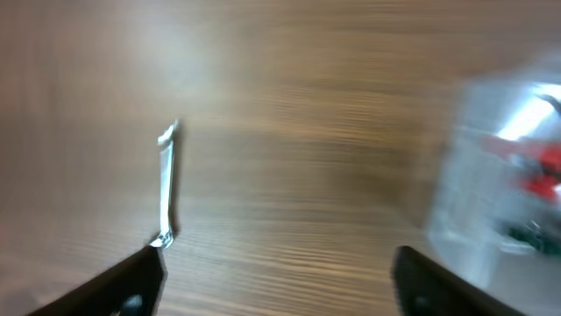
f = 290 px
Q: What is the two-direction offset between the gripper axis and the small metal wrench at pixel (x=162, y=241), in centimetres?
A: It's 13.0 centimetres left and 14.8 centimetres down.
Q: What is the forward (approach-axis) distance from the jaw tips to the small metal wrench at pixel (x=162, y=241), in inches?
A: About 6.7 inches along the axis.
